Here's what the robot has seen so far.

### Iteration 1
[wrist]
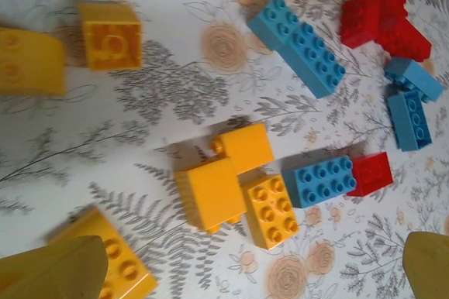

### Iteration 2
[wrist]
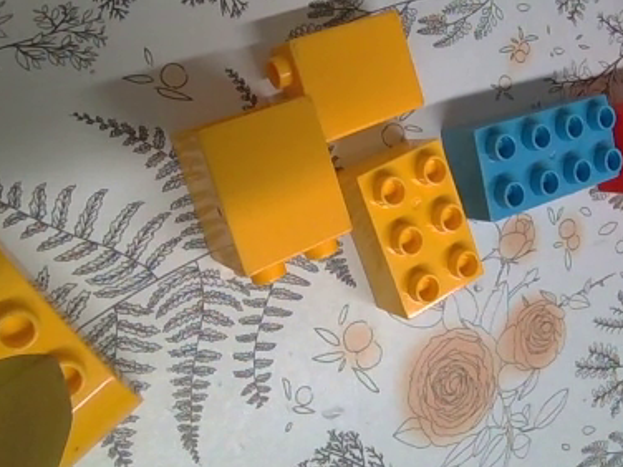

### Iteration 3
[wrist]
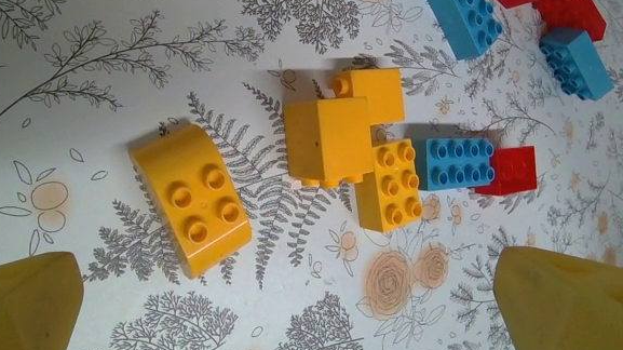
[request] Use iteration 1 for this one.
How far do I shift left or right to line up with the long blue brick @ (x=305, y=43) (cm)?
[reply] 4.5 to the right

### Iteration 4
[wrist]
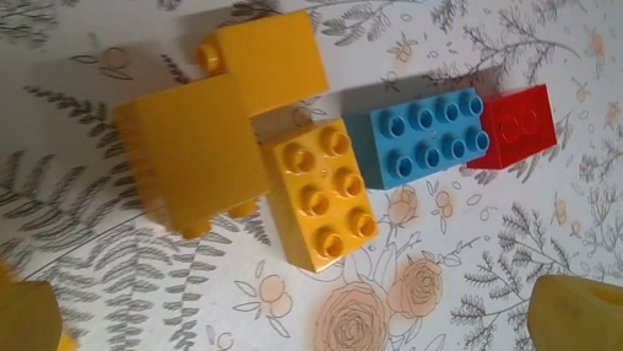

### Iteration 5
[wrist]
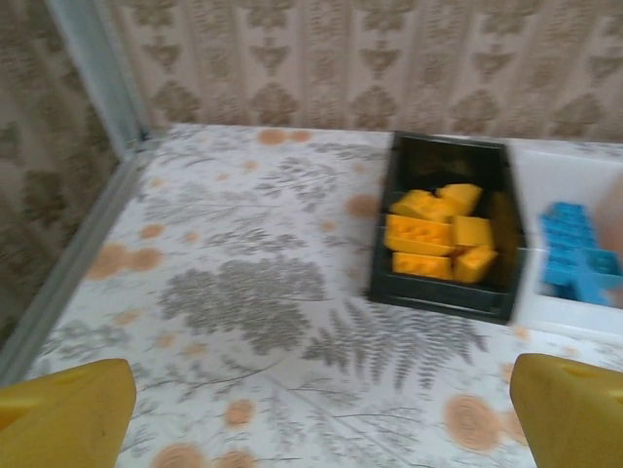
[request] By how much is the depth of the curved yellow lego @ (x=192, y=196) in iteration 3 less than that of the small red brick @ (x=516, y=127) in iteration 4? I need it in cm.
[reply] 5.5
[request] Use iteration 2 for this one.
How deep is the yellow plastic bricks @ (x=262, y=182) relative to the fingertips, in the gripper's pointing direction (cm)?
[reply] 7.2

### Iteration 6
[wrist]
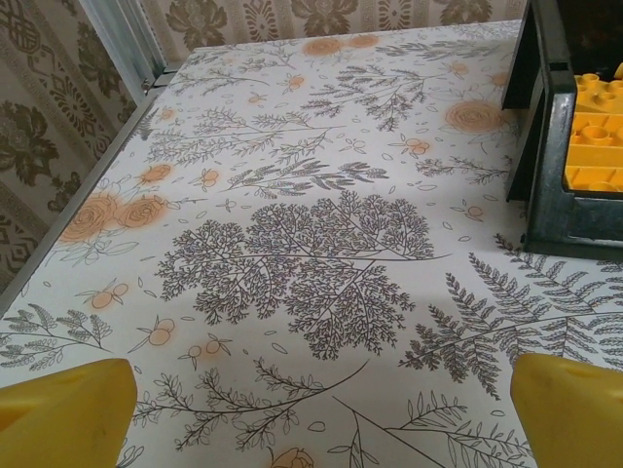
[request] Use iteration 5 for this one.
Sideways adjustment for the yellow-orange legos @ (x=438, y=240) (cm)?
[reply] 12.0 to the right
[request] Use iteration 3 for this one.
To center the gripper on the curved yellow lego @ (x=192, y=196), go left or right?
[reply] left
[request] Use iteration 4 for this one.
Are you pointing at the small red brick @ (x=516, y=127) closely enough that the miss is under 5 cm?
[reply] No.
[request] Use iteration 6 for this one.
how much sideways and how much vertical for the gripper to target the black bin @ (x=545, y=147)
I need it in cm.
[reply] 9.1 to the right / 3.7 up
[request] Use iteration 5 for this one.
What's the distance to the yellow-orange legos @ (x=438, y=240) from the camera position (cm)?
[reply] 37.5
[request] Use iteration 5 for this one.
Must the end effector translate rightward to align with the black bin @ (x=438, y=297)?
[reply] Yes.
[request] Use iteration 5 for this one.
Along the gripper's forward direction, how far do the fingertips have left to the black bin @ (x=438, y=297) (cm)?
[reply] 19.2
